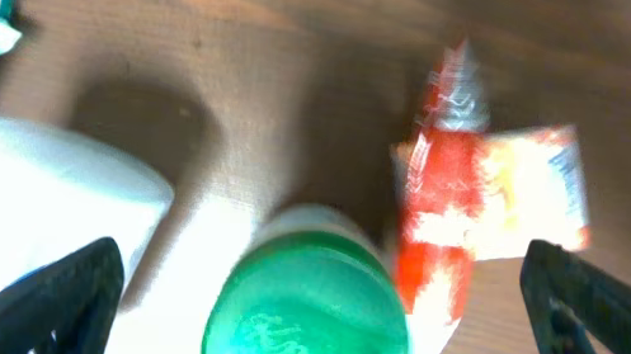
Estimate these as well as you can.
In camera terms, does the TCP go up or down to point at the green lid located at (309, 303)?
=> down
